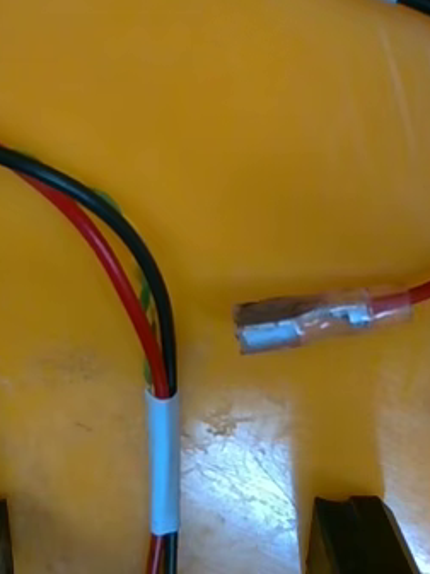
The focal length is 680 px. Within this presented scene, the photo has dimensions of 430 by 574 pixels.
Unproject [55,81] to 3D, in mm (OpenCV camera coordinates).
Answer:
(-18, -24, 74)

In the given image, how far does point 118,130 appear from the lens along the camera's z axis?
0.254 ft

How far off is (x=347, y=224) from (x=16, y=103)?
1.67 inches

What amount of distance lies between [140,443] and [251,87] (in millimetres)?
54

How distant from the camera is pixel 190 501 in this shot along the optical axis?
106 millimetres

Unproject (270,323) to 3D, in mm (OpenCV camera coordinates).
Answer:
(7, 4, 84)

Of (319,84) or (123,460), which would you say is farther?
(123,460)

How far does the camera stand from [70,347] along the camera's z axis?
0.303 feet

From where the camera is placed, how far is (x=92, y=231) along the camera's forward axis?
0.083 m

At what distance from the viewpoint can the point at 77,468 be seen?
10.3 cm

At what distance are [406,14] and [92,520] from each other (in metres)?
0.085

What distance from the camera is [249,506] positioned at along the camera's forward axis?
0.350ft

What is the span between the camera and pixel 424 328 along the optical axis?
0.092 meters

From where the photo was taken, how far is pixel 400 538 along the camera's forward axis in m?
0.098

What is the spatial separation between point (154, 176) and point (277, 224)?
16 mm

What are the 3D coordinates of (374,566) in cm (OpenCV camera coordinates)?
(2.0, 3.5, 9.3)

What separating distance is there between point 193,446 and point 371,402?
26 mm

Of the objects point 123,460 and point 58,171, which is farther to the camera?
point 123,460

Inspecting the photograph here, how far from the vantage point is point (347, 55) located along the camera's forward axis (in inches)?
2.90

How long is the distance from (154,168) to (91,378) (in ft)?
0.106

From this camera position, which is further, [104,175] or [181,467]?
[181,467]
